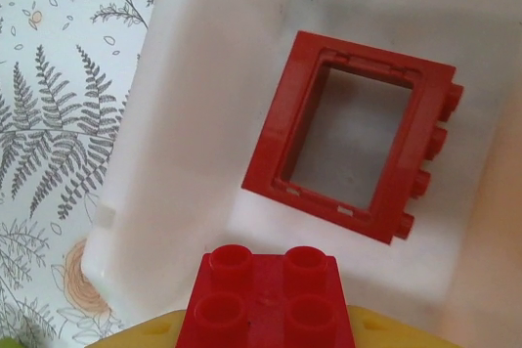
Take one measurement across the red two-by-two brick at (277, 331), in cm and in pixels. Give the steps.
Physical size ≈ 3.0 cm
Edge pixels: (181, 331), (351, 331)
Size in the image = 351 − 181 = 170 px
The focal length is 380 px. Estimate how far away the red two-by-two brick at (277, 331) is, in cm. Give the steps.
Distance from the camera = focal length × physical size / size in the image = 380 × 3.0 / 170 = 6.7 cm
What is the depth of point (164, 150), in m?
0.117
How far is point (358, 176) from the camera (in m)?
0.163
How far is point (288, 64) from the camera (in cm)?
14.3
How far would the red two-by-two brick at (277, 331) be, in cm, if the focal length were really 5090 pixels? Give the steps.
Distance from the camera = focal length × physical size / size in the image = 5090 × 3.0 / 170 = 89.8 cm
